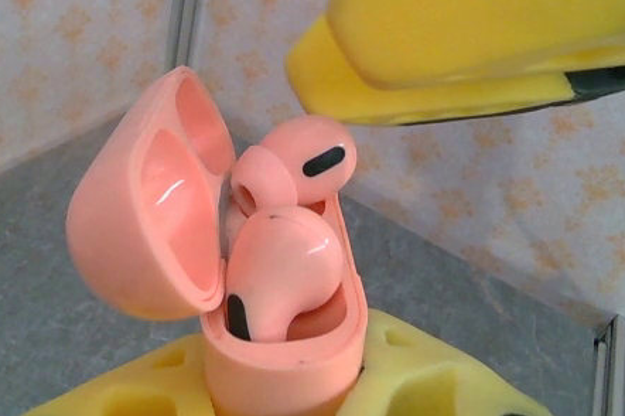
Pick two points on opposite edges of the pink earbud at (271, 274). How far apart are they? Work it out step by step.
Actual size ≈ 1.4 cm
Opposite edges: (226, 274), (341, 274)
Size in pixels = 341 - 226 = 115 px
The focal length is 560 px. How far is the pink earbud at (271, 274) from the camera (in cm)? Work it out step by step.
Distance from the camera = focal length * actual size / size in pixels = 560 * 1.4 / 115 = 6.8 cm
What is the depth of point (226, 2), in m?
0.84
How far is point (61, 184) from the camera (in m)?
0.70
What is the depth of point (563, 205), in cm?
70.0
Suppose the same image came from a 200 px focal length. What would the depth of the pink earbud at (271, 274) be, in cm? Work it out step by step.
Distance from the camera = focal length * actual size / size in pixels = 200 * 1.4 / 115 = 2.4 cm
